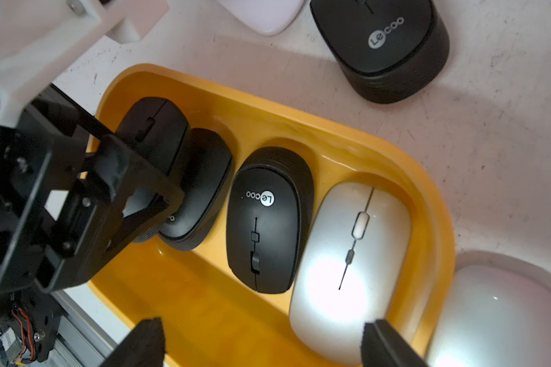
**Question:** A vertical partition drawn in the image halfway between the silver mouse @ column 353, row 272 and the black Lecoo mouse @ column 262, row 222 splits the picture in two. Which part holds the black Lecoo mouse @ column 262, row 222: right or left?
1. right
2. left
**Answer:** 2

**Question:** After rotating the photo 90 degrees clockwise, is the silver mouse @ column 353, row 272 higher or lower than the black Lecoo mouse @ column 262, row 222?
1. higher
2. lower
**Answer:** 2

